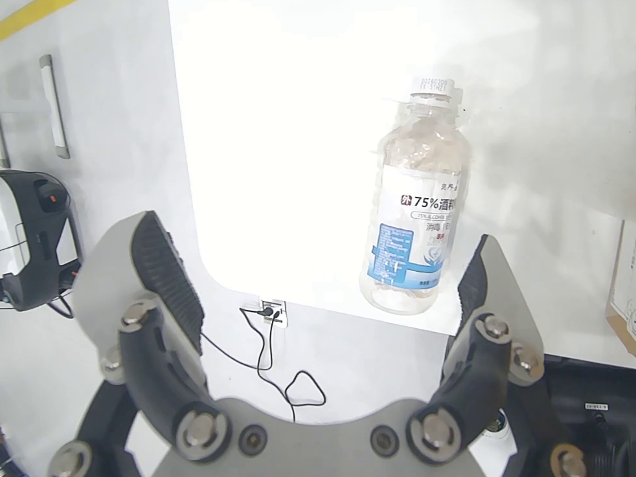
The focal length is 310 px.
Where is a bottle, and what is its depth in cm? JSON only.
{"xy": [423, 156], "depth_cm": 21.2}
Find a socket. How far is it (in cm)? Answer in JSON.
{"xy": [282, 318], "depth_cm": 114.0}
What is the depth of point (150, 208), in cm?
132.4
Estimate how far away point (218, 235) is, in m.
0.38
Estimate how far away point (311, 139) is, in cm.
30.3
